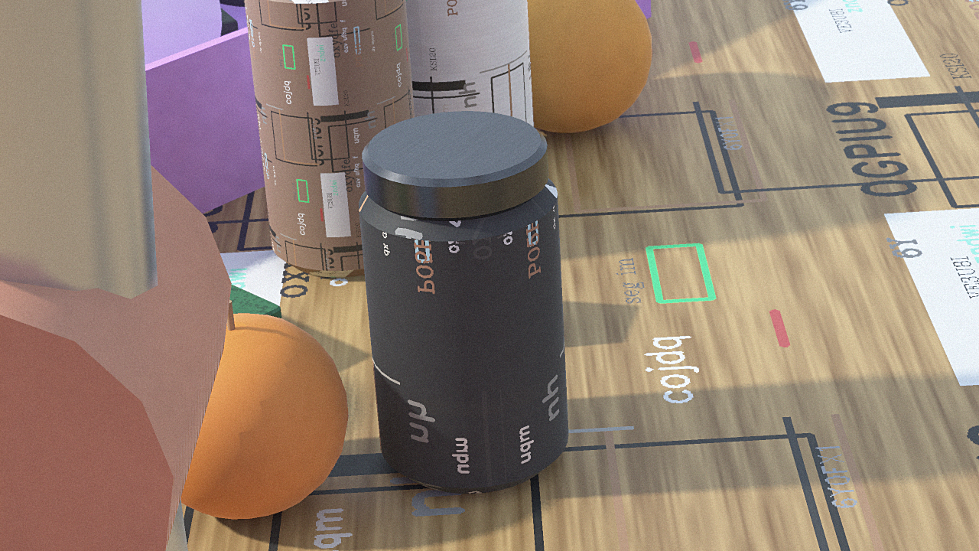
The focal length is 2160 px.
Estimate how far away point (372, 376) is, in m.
0.826
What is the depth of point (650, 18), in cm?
117.1
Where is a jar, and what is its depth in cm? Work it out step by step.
Position in the image: (464, 300)
Opposite edges: (449, 112), (484, 492)
Size in the image = √((484 - 449)² + (492 - 112)²) = 382 px
Actual size ≈ 13.1 cm
Distance = focal length × actual size / size in the image = 2160 × 13.1 / 382 = 74.1 cm
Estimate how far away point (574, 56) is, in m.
0.987
